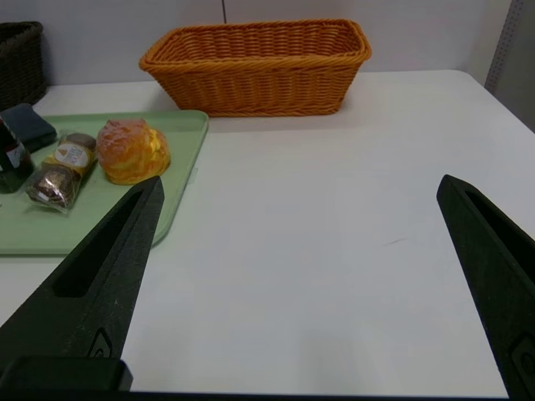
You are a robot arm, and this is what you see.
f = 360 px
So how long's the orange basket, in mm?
around 254 millimeters

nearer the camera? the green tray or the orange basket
the green tray

